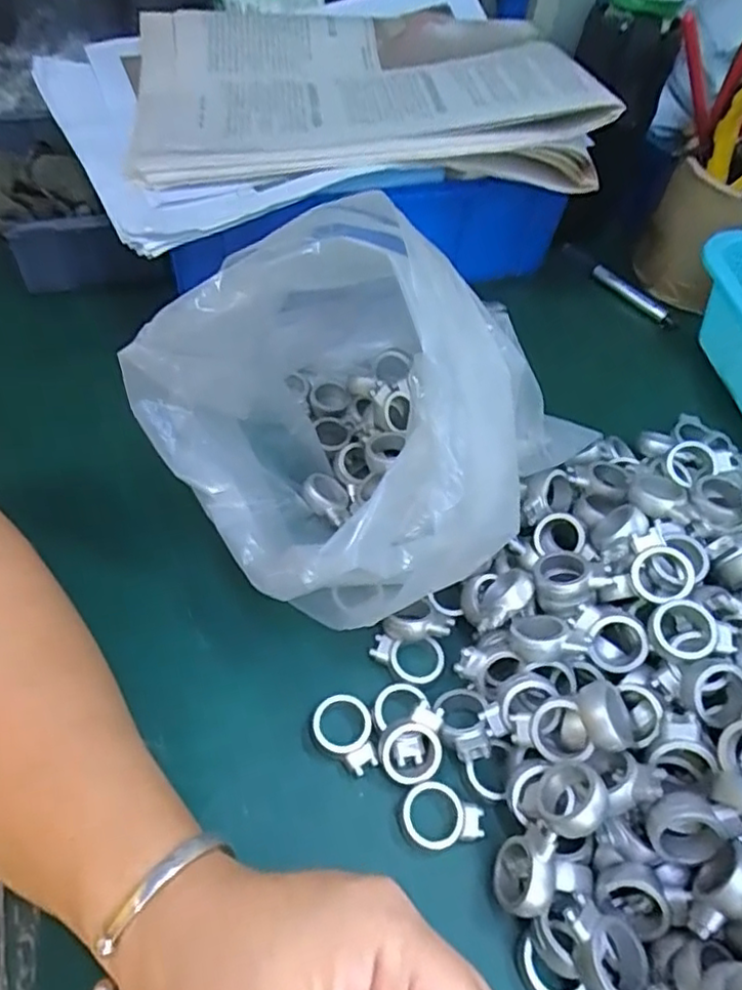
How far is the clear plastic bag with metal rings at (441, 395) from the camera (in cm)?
29.0
